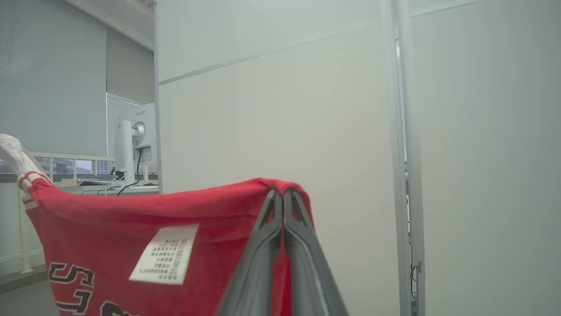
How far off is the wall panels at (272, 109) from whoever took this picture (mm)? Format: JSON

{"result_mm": 776}

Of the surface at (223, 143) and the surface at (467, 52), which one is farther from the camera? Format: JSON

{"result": "surface at (223, 143)"}

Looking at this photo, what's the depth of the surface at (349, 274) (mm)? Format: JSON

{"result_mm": 691}

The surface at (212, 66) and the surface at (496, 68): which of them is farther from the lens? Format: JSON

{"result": "surface at (212, 66)"}

